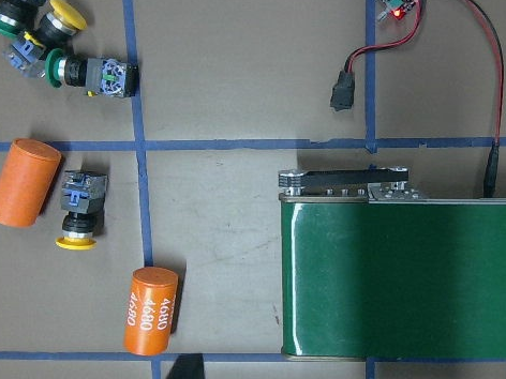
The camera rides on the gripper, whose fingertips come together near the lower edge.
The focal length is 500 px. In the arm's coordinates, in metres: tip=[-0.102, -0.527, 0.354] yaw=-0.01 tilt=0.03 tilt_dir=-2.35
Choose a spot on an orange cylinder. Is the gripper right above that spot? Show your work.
Orange cylinder: at (30, 165)
Spot straight below the gripper: (336, 205)
Error right in the picture ≈ -0.298 m
Error up in the picture ≈ 0.037 m
Picture right, in the arm's axes = (cos(yaw), sin(yaw)) = (cos(-0.01), sin(-0.01)) = (1.000, -0.010)
Picture up, in the arm's axes = (-sin(yaw), cos(yaw)) = (0.010, 1.000)
Move = error right * picture right + error up * picture up = -0.298 * (1.000, -0.010) + 0.037 * (0.010, 1.000) = (-0.298, 0.040) m
New position = tip + move = (-0.102, -0.527) + (-0.298, 0.040) = (-0.400, -0.487) m
Length of the move = sqrt((-0.298)^2 + 0.040^2) = 0.301 m
Lined up (within 0.02 m)? 0.301 >= 0.02, so no
